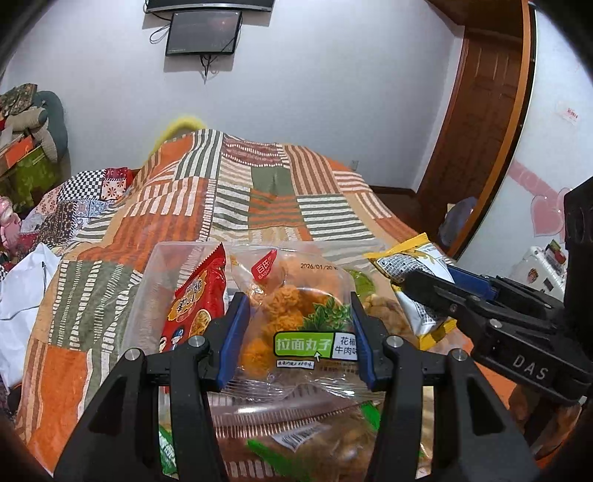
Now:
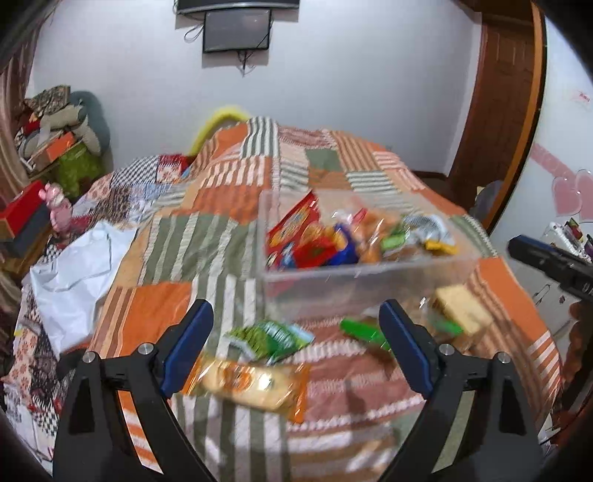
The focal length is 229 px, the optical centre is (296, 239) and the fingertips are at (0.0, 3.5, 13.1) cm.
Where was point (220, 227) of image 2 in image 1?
[123, 280]
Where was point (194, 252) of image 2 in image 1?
[91, 314]
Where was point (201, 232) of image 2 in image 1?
[101, 287]
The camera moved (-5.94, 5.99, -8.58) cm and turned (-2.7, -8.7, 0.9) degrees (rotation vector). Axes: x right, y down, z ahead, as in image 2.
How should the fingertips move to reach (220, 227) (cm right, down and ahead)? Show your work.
Same point in image 1: (123, 280)
Lens distortion: too large to triangulate
Estimated depth ≈ 32.4 cm
Right of the camera ≈ -11.2 cm
Down from the camera ≈ -1.9 cm
From the fingertips = (right, down, depth) - fingertips = (-11.2, -1.9, 32.4) - (0.0, 3.5, 13.1) = (-11.2, -5.4, 19.3) cm
Between the fingers? no
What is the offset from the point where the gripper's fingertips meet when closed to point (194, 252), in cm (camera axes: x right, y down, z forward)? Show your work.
Same point in image 1: (91, 314)
Lens distortion: too large to triangulate
Estimated depth ≈ 28.4 cm
Right of the camera ≈ -13.8 cm
Down from the camera ≈ 1.7 cm
From the fingertips = (right, down, depth) - fingertips = (-13.8, 1.7, 28.4) - (0.0, 3.5, 13.1) = (-13.8, -1.8, 15.3) cm
Between the fingers? no
